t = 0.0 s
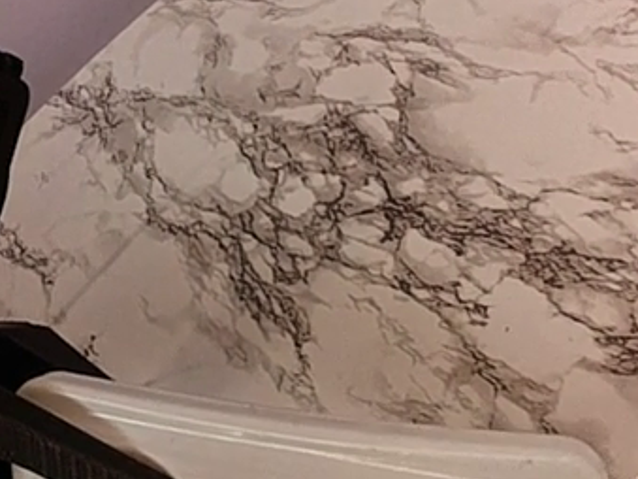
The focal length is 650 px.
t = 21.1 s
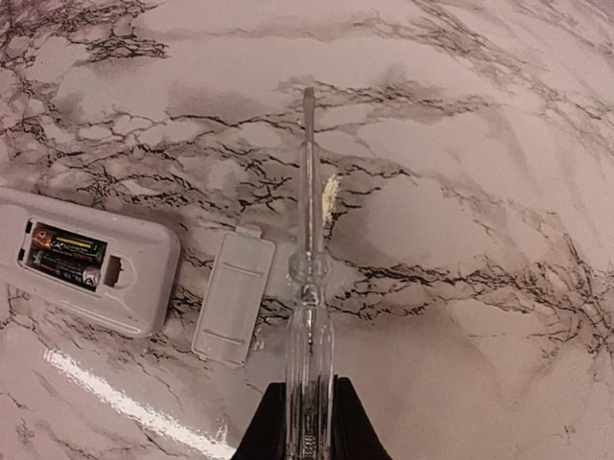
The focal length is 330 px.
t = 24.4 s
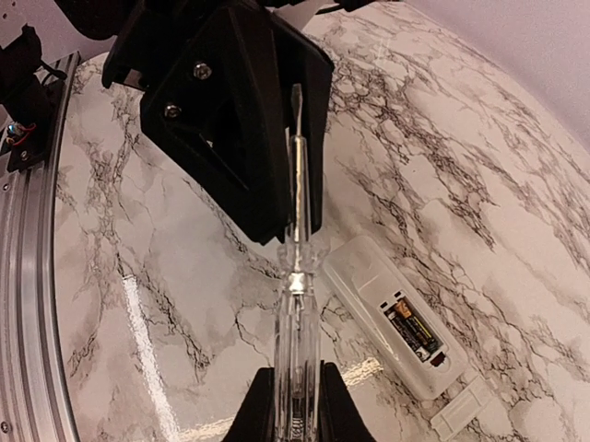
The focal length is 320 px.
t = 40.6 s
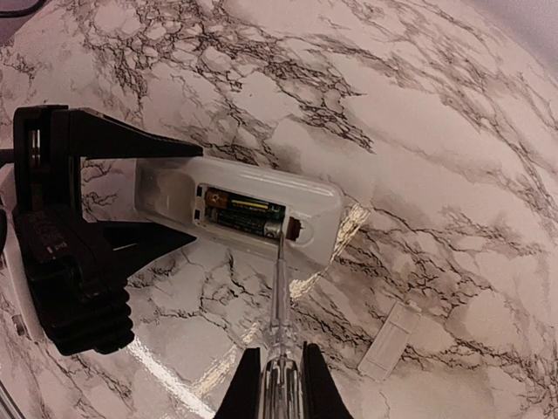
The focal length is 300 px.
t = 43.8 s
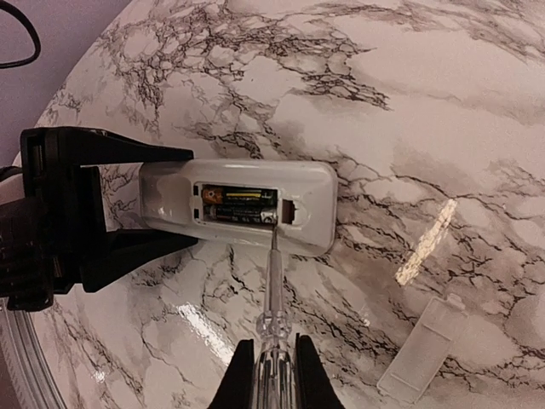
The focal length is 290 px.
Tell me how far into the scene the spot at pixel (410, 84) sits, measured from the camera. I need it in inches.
Measured from the camera, the spot at pixel (410, 84) is 6.6 inches away.
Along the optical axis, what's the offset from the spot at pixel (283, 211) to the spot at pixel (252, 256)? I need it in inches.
Behind the spot at pixel (283, 211), at a greater camera distance, sits the spot at pixel (252, 256), by 1.1 inches.
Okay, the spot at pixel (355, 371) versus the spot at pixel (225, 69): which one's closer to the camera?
Depth-wise, of the spot at pixel (355, 371) and the spot at pixel (225, 69), the nearer is the spot at pixel (355, 371).
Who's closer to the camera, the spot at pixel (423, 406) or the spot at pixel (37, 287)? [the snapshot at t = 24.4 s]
Weighing the spot at pixel (423, 406) against the spot at pixel (37, 287) for camera distance, the nearer is the spot at pixel (423, 406).
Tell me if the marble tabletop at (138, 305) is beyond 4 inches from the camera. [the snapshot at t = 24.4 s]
Yep.
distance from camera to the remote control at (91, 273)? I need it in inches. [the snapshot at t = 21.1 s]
The distance between the camera and the remote control at (91, 273) comes out to 4.7 inches.
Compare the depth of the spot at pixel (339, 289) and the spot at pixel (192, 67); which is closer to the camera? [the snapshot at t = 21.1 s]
The nearer to the camera, of the spot at pixel (339, 289) and the spot at pixel (192, 67), is the spot at pixel (339, 289).
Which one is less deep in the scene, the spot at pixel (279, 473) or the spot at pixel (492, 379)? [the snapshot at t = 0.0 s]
Of the spot at pixel (279, 473) and the spot at pixel (492, 379), the camera is closer to the spot at pixel (279, 473).
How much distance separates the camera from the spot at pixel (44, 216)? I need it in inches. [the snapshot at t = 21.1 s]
The spot at pixel (44, 216) has a depth from the camera of 4.9 inches.
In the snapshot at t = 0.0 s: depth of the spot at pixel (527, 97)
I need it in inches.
The estimated depth of the spot at pixel (527, 97) from the camera is 14.7 inches.
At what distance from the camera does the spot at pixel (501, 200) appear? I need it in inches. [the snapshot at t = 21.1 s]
From where the picture was taken, the spot at pixel (501, 200) is about 5.9 inches away.
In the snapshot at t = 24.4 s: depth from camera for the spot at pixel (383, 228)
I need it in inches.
Along the camera's viewing axis, the spot at pixel (383, 228) is 10.4 inches out.
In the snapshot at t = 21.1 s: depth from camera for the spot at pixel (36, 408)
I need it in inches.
The distance between the lens and the spot at pixel (36, 408) is 4.7 inches.
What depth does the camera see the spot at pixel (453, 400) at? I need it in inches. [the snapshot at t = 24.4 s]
From the lens, the spot at pixel (453, 400) is about 7.2 inches away.
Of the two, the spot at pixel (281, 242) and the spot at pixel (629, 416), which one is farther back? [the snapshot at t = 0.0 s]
As for the spot at pixel (281, 242) and the spot at pixel (629, 416), the farther away is the spot at pixel (281, 242).
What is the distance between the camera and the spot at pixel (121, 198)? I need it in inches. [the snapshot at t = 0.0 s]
Relative to the camera, the spot at pixel (121, 198) sits at a depth of 16.8 inches.
